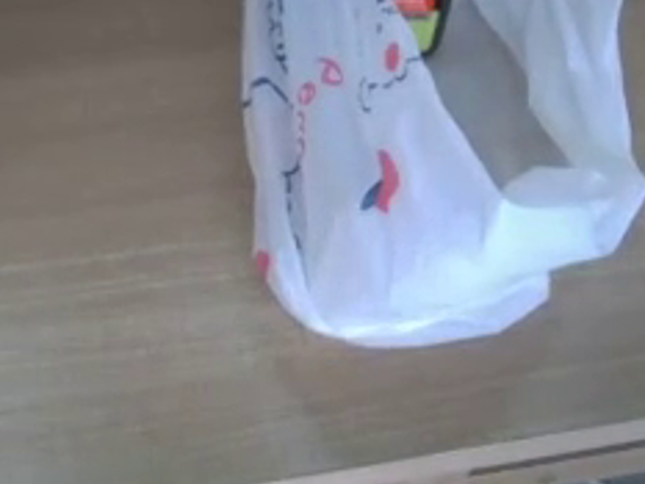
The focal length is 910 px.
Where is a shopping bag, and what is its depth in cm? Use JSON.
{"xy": [435, 219], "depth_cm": 34.5}
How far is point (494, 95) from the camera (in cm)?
51.9
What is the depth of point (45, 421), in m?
0.42
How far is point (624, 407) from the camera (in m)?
0.42
